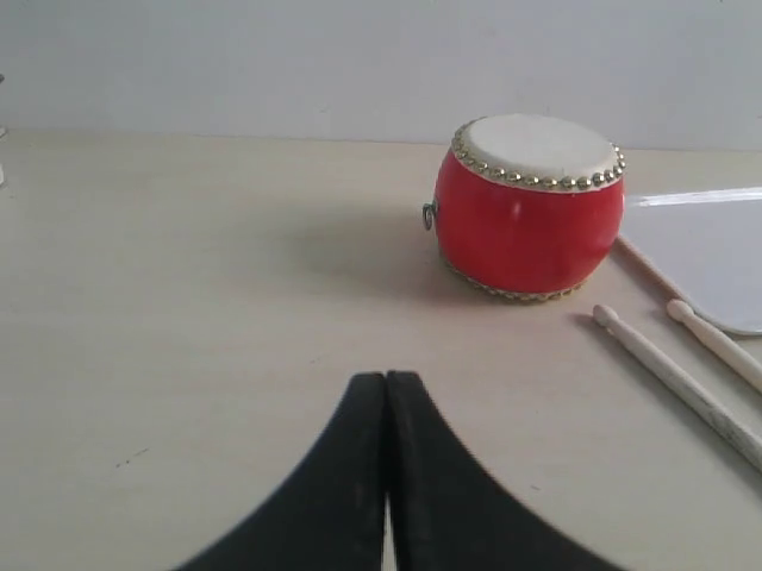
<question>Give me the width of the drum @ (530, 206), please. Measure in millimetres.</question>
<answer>The width across the drum @ (530, 206) works out to 134 millimetres.</answer>
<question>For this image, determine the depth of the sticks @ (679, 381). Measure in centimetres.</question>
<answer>Seen from the camera, the sticks @ (679, 381) lies at a depth of 37.3 centimetres.</answer>
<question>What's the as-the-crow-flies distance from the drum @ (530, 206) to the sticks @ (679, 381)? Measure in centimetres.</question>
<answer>The real-world distance between the drum @ (530, 206) and the sticks @ (679, 381) is approximately 14.4 centimetres.</answer>
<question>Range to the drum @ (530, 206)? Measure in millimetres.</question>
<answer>In camera coordinates, the drum @ (530, 206) has a depth of 384 millimetres.</answer>
